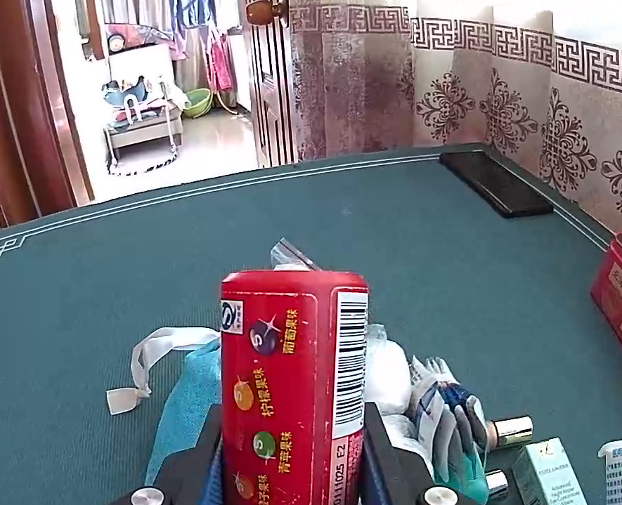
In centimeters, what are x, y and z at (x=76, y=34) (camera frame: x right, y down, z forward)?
(-156.4, -156.3, 238.1)

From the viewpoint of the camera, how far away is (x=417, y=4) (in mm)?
546

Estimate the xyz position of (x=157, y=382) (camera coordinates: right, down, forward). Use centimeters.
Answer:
(-10.4, 8.6, 26.9)

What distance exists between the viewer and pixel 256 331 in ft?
0.290

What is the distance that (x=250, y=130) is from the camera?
363.0cm

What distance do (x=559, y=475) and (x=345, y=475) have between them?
164mm

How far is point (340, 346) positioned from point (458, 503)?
42mm

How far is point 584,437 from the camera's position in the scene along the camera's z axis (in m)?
0.216

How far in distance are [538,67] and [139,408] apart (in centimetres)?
60.0

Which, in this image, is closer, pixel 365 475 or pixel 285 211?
pixel 365 475

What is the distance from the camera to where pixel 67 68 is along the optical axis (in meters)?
2.109

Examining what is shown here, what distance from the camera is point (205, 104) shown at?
4164 millimetres

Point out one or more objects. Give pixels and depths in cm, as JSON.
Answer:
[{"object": "table", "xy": [50, 329], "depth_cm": 31.6}, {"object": "black phone", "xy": [497, 182], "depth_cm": 49.3}, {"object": "red canister", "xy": [293, 434], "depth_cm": 8.5}, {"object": "small teal carton", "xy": [556, 483], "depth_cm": 17.3}]

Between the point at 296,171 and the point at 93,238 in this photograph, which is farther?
the point at 296,171

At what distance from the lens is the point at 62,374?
274 millimetres

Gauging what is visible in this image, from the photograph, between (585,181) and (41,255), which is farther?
(585,181)

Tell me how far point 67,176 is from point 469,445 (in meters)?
1.586

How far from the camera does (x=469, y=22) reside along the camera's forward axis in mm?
565
